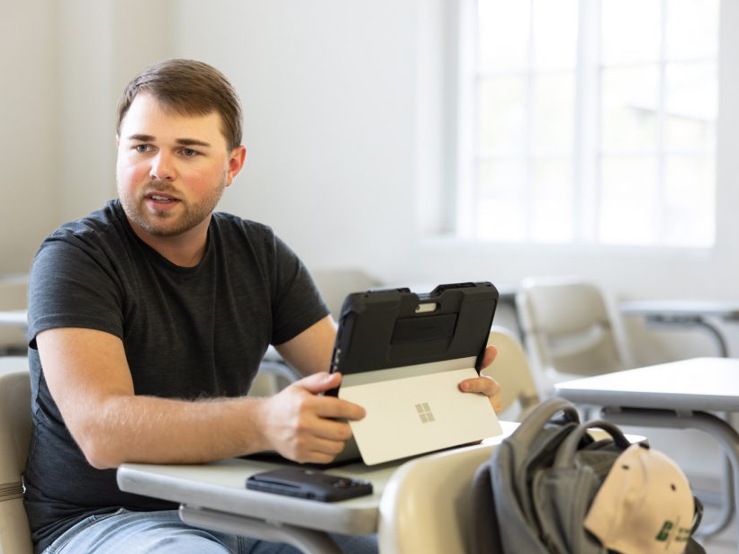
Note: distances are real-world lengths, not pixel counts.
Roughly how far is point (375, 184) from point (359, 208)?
0.49 ft

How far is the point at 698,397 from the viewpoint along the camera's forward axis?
6.58 feet

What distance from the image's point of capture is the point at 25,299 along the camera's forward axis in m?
3.67

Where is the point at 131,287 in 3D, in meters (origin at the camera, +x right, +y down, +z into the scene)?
(-0.36, 0.02, 1.53)

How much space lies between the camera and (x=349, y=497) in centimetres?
110

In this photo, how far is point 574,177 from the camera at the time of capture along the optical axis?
4719 mm

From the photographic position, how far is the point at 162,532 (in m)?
1.36

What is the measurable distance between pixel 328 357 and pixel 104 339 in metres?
0.49

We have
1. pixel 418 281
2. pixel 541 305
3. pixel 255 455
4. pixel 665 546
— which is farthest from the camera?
pixel 418 281

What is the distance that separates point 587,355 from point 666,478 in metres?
3.19

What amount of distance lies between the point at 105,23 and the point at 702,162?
10.4 feet

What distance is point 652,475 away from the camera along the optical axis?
1123 millimetres

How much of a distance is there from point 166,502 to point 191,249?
0.40m

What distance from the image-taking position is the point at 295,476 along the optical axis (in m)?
1.16

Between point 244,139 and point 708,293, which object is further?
point 244,139

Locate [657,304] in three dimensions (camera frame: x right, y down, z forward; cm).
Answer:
(113, 11, 402)

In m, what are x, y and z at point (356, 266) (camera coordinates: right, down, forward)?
(-0.06, -0.05, 5.13)

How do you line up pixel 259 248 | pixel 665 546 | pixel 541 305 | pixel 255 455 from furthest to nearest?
1. pixel 541 305
2. pixel 259 248
3. pixel 255 455
4. pixel 665 546

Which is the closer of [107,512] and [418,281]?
[107,512]

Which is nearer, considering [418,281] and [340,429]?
[340,429]

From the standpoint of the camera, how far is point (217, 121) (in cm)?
162

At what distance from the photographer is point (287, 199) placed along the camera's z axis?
5.37m

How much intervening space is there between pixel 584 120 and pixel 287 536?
381 cm
